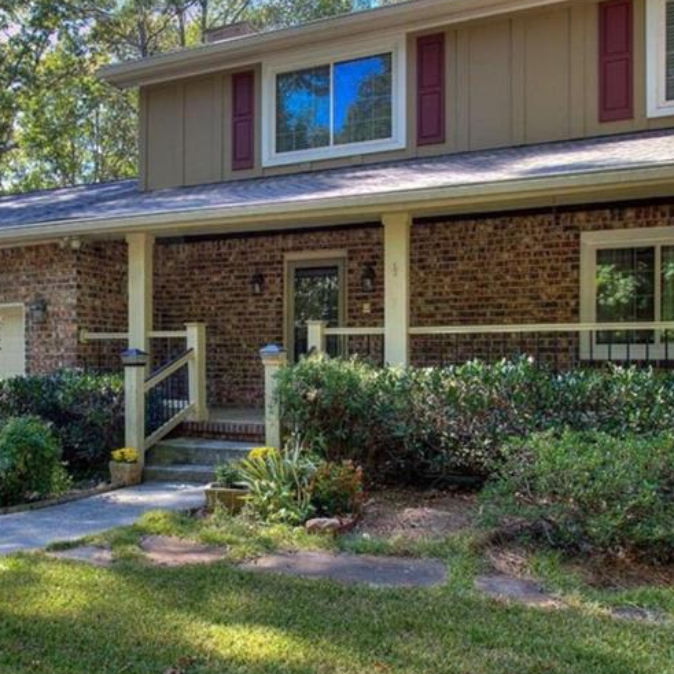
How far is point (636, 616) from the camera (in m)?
3.865
